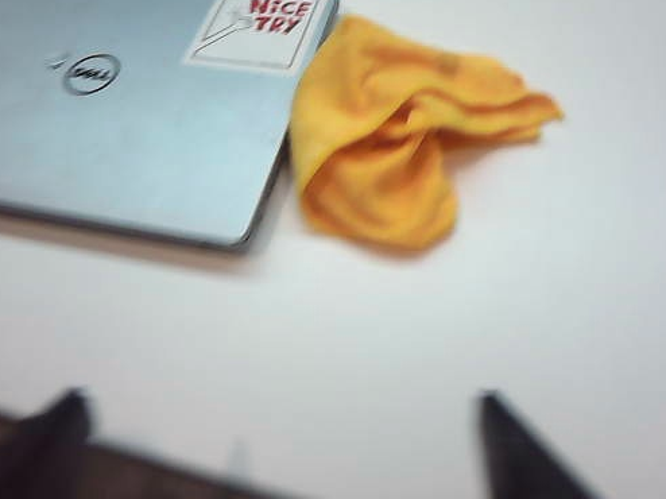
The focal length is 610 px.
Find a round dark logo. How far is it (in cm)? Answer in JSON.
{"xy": [95, 73], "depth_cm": 45.6}
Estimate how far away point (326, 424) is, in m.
0.315
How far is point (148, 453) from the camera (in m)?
0.317
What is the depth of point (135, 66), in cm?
45.6
